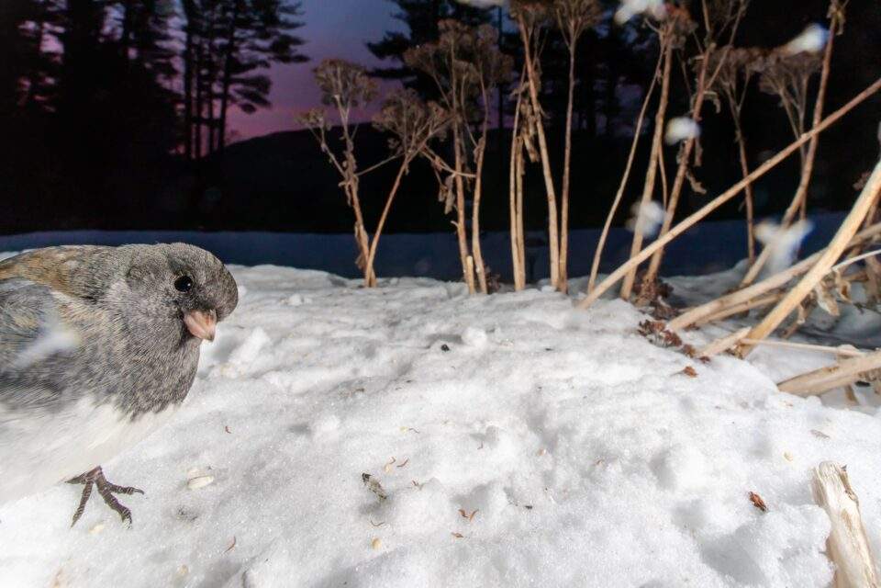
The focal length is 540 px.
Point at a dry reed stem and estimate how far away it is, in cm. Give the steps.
Location: (541, 150)
Edges: (521, 16), (558, 286)
Size in the image = √((558 − 521)² + (286 − 16)²) = 273 px
True size ≈ 27.0 cm
Distance = focal length × true size / size in the image = 540 × 27.0 / 273 = 53.4 cm
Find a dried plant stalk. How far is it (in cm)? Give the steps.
Location: (654, 153)
Edges: (629, 299), (669, 28)
Size in the image = √((669 − 629)² + (299 − 28)²) = 274 px
True size ≈ 26.0 cm
Distance = focal length × true size / size in the image = 540 × 26.0 / 274 = 51.2 cm
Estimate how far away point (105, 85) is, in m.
0.70
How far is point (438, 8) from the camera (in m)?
0.66
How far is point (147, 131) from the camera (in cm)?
70.2
